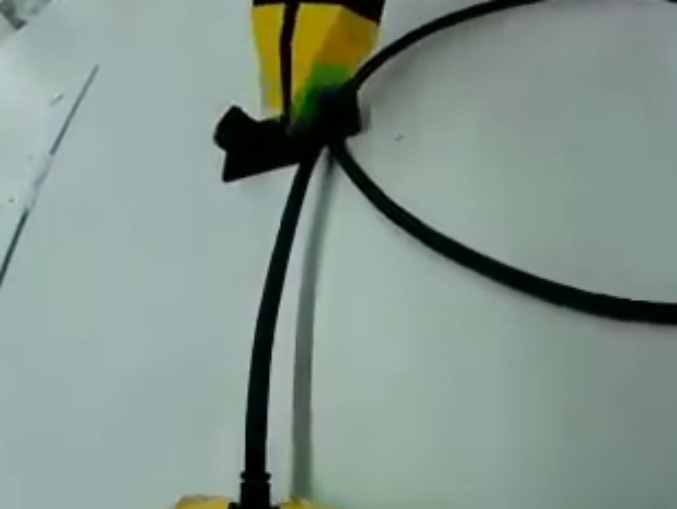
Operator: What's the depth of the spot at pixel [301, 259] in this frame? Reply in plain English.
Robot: I'd say 165 mm.
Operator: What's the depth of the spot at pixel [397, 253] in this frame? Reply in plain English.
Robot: I'd say 155 mm.
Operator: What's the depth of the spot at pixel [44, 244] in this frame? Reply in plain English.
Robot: I'd say 229 mm.
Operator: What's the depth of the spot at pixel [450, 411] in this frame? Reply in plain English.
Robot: I'd say 122 mm.
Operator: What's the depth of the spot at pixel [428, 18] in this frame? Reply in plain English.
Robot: I'd say 220 mm.
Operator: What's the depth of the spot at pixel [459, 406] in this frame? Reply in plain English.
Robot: I'd say 122 mm.
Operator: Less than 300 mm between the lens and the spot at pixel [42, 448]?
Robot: Yes.
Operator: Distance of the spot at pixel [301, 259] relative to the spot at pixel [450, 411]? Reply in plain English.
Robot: Approximately 75 mm.
